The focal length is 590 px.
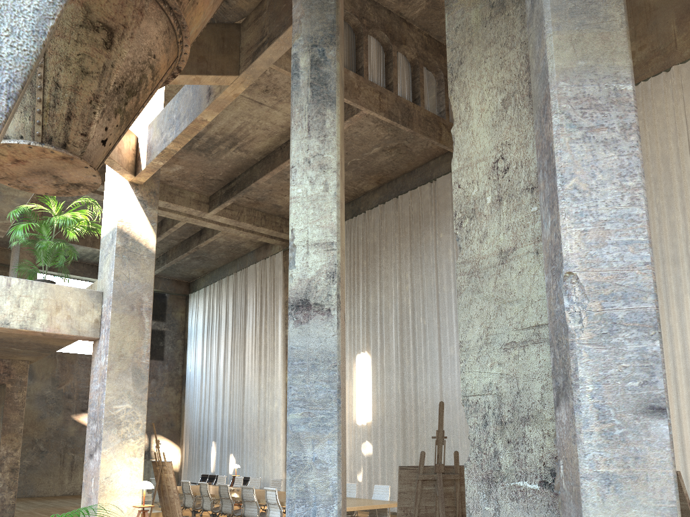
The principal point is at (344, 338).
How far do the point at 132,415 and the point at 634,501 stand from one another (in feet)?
24.9

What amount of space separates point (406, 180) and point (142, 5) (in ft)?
43.0

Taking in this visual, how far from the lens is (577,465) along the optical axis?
2110mm

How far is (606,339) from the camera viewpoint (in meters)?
2.14

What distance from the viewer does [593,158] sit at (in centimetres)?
227

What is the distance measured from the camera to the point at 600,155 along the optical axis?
2.27 metres

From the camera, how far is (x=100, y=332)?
873 centimetres

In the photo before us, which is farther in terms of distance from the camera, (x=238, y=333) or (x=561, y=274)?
(x=238, y=333)

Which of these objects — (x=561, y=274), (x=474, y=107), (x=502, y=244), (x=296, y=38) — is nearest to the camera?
(x=561, y=274)

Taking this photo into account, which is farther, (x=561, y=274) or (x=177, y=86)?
(x=177, y=86)

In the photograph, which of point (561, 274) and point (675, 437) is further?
point (675, 437)

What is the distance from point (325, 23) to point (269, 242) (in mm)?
16819

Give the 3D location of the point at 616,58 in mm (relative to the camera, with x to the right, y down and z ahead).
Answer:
(1072, -1109, 2341)

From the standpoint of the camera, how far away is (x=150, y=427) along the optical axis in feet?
83.8

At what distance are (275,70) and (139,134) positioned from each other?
4195mm

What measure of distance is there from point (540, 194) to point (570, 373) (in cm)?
85

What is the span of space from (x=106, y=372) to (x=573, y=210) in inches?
294

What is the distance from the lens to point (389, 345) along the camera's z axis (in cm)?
1622

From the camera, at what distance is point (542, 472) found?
3.04 meters

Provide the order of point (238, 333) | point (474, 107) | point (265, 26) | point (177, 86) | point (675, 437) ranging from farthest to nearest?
point (238, 333)
point (177, 86)
point (675, 437)
point (265, 26)
point (474, 107)

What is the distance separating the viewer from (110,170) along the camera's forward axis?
9.29m

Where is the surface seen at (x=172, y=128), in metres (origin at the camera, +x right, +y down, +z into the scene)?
(-2.29, -2.79, 7.84)

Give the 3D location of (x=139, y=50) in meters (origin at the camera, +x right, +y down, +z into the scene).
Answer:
(-1.47, -2.07, 4.24)
